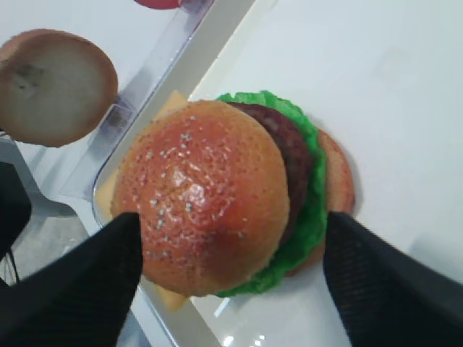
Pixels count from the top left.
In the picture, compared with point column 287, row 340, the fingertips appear higher.
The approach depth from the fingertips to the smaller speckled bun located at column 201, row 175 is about 1.9 centimeters.
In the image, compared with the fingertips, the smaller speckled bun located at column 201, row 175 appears higher.
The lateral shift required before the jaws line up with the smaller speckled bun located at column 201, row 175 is 1.2 centimeters left.
